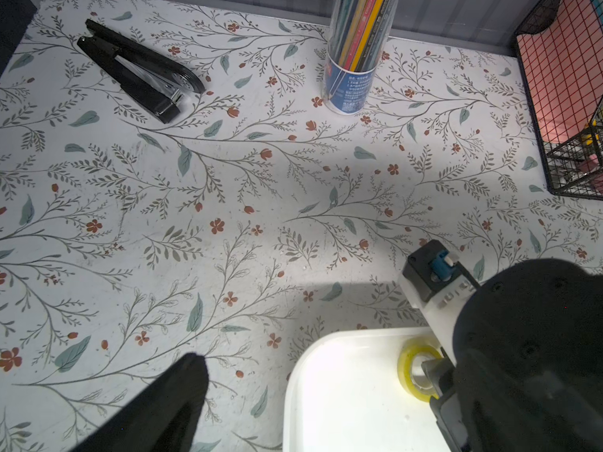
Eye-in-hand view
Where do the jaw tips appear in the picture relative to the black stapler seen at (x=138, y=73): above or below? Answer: below
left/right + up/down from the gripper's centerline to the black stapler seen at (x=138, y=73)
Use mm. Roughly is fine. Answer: left 238 millimeters and up 86 millimeters
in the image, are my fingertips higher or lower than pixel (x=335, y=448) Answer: higher
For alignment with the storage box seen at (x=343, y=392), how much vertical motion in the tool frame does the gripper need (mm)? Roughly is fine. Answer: down 183 millimeters
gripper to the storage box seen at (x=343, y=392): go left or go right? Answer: right
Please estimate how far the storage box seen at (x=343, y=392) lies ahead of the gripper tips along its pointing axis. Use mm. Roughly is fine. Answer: 101 millimeters
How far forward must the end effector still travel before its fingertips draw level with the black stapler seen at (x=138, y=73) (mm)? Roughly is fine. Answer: 310 millimeters
